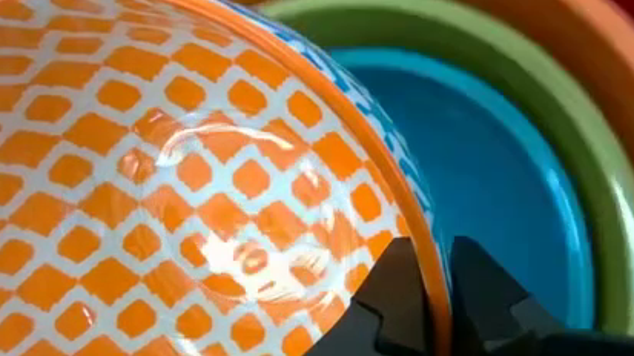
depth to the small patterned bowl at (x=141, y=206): 0.148 metres
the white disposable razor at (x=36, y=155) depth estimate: Not in view
